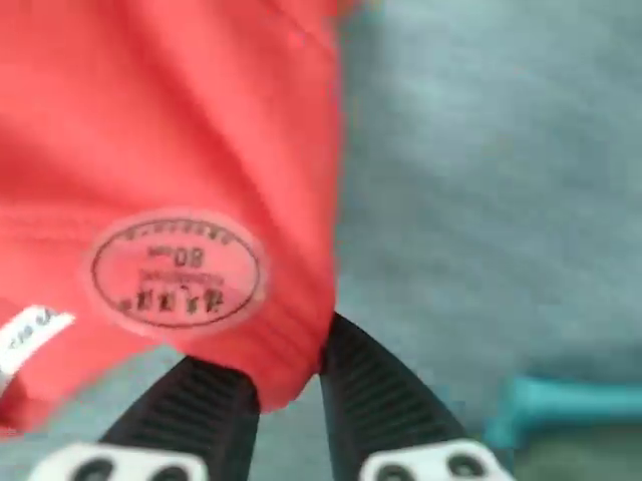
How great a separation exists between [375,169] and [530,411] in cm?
9.6

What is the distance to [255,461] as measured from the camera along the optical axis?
166 mm

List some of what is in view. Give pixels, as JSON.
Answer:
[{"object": "round printed label", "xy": [176, 268]}]

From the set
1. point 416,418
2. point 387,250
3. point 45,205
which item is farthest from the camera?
point 387,250

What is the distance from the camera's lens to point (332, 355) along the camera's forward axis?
11.1 centimetres

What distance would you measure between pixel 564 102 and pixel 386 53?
0.05m

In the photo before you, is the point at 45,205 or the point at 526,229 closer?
the point at 45,205

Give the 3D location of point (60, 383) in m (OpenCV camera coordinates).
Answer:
(-0.088, 0.047, 0.149)

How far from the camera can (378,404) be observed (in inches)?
3.70

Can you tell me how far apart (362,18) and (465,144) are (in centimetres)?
4.5

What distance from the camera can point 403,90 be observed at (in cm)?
12.6

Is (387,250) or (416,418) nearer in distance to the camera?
(416,418)

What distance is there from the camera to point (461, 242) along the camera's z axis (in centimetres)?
14.2

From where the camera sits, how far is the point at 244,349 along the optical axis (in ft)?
0.36

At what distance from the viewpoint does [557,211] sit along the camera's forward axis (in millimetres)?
140

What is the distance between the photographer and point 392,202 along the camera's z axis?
0.448 ft

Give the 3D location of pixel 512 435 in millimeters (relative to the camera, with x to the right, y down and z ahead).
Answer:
(62, 66, 155)

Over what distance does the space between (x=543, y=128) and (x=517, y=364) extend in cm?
8.0
